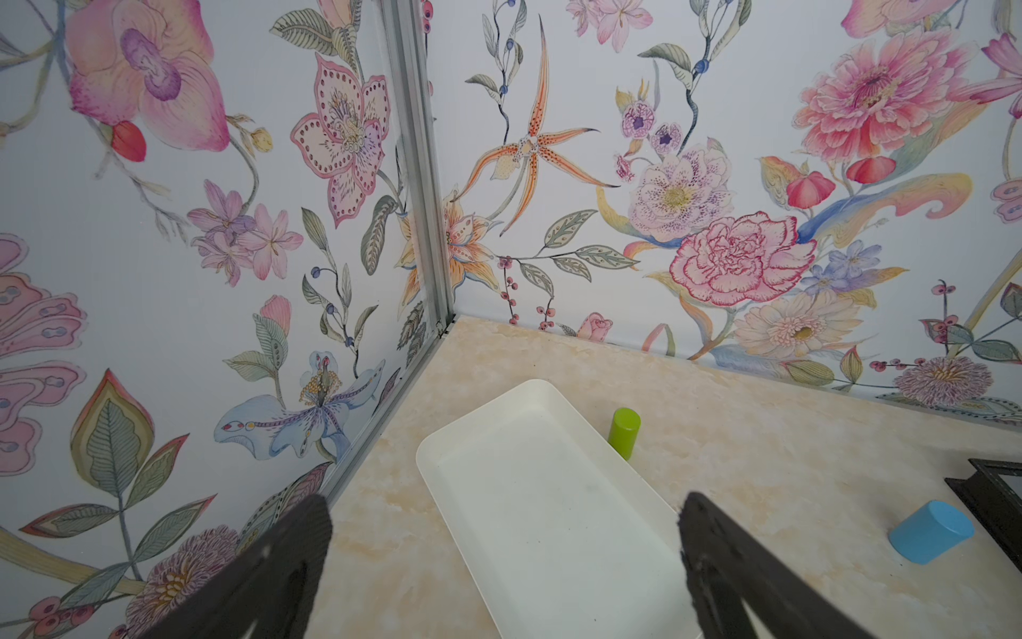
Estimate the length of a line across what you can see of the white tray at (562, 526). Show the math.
Physical span ≈ 19.1 cm
Edges: (473, 578), (652, 489)
Apparent span = √((652 − 473)² + (578 − 489)²) = 200 px
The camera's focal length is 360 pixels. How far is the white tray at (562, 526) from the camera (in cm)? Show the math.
Depth = focal length × physical span ÷ apparent span = 360 × 19.1 ÷ 200 = 34.4 cm
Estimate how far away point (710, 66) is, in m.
0.38
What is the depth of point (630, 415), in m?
0.41
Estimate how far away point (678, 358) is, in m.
0.56
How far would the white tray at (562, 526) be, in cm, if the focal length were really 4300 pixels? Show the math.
Depth = focal length × physical span ÷ apparent span = 4300 × 19.1 ÷ 200 = 410.6 cm
